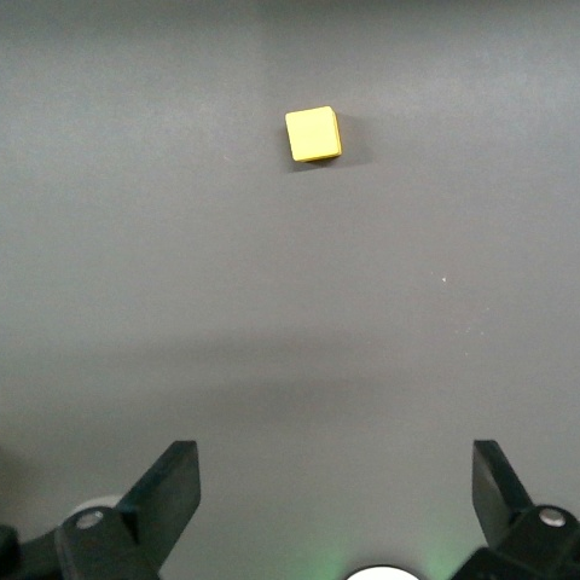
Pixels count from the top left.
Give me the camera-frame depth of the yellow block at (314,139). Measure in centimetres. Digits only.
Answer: 50.0
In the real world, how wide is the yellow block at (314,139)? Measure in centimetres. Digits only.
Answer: 5.3
